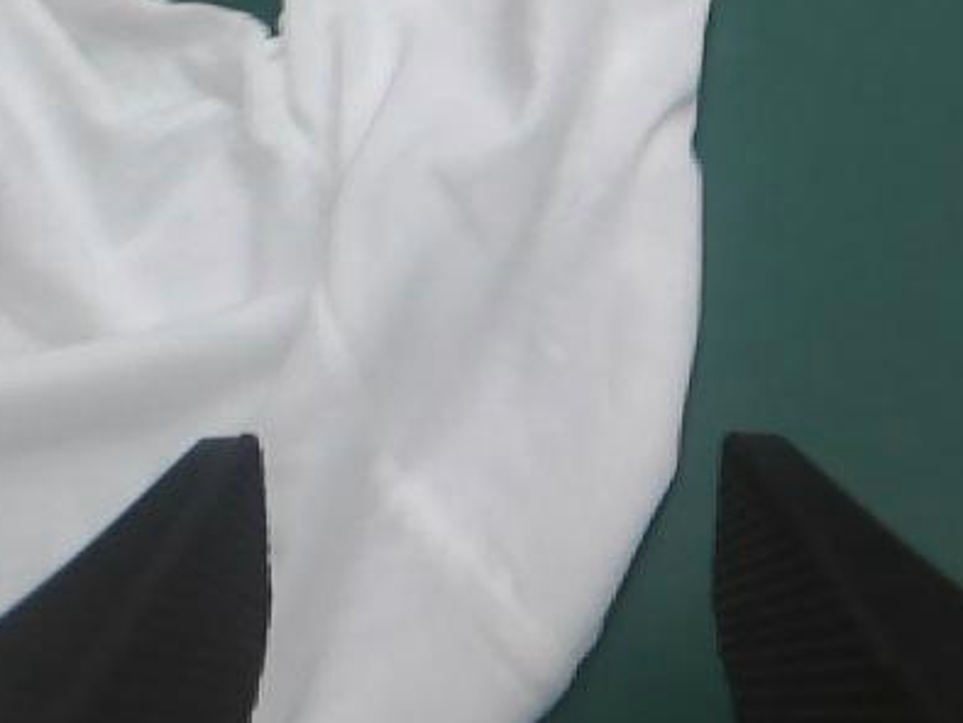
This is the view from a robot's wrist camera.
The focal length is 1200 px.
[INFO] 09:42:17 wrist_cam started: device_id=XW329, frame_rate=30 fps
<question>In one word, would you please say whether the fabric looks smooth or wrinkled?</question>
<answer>Wrinkled</answer>
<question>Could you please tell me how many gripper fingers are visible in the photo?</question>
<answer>There are two gripper fingers visible.</answer>
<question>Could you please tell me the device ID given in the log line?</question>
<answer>The device ID is XW329.</answer>
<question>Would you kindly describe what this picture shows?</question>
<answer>A rumpled piece of white fabric lies on a dark green surface, with two black gripper fingers reaching in from the bottom corners.</answer>
<question>Compute the distance from the fingertips to the spot near (497, 164). Use centimetres. Round it. Return JSON.</question>
<answer>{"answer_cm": 20}</answer>
